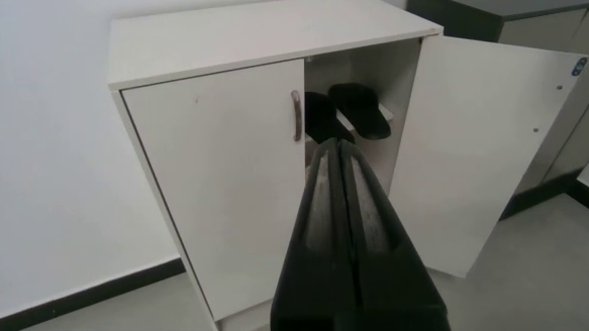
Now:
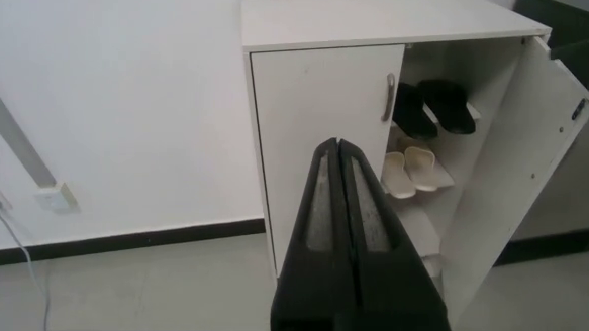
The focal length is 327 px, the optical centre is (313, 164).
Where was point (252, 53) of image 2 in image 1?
[122, 91]
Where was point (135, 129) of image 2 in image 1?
[4, 187]
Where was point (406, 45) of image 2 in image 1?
[305, 59]
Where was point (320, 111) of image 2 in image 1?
[224, 140]
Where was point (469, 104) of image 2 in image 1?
[381, 105]
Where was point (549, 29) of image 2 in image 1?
[441, 28]
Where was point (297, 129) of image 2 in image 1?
[201, 164]
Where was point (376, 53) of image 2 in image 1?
[273, 71]
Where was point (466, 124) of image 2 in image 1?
[379, 130]
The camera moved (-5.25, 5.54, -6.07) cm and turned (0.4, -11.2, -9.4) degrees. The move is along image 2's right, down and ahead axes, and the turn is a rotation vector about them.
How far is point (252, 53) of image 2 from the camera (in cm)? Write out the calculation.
Match in image 1: (122, 91)
Lens distortion: small
With the camera's turn undone = (122, 91) rotated by (-0.4, 11.2, 9.4) degrees = (212, 77)
Disparity in x = 212 - 252 = -40 px
Pixels from centre = 212 - 313 = -101 px
Depth = (focal length × move right - pixels from centre × move ahead) / disparity = (327 × (-5.25) - (-101) × (-6.07)) / (-40) = (-1716.75 - 613.07) / (-40) = -2329.82 / (-40) = 58.2 cm
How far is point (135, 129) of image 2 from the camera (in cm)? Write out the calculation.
Match in image 1: (4, 187)
Lens distortion: too large to triangulate
Estimated depth ≈ 94.9 cm
